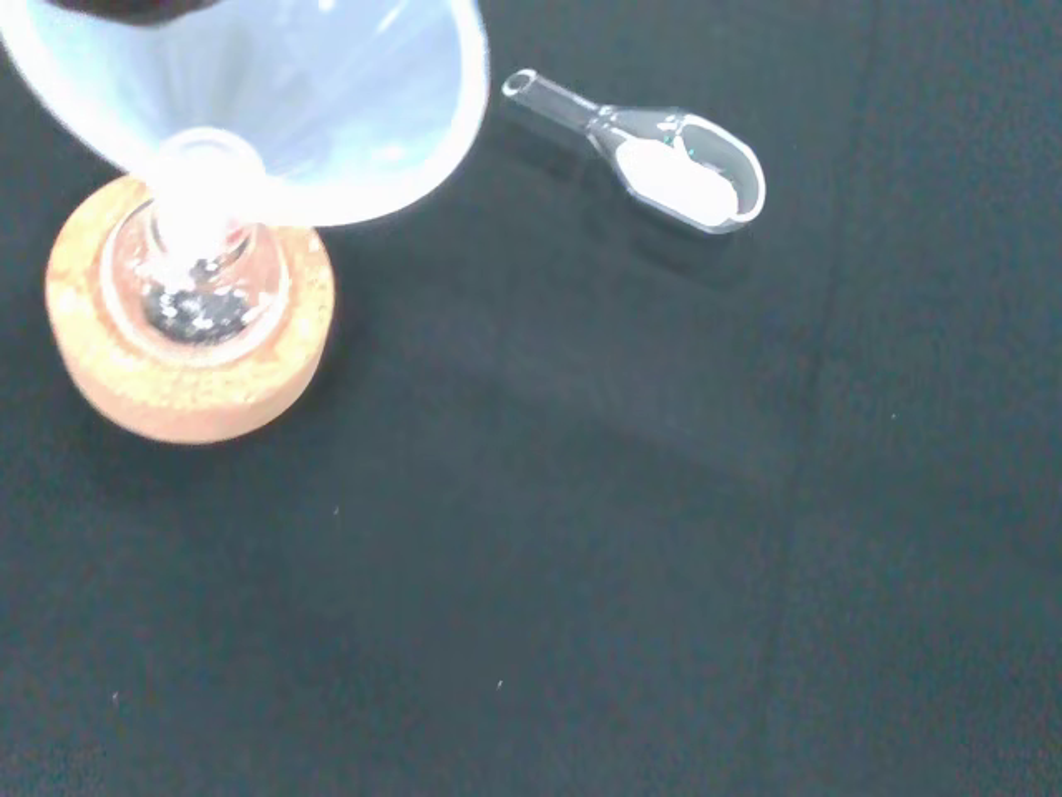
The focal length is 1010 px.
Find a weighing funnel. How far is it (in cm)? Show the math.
Location: (672, 161)
Edges: (508, 78), (761, 205)
Span in the image = sqrt((761 - 508)**2 + (205 - 78)**2) = 283 px
True span ~ 10.9 cm
Depth = focal length * true span / span in the image = 1010 * 10.9 / 283 = 38.9 cm
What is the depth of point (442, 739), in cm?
30.5
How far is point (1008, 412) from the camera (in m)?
0.413
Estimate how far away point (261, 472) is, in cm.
31.3
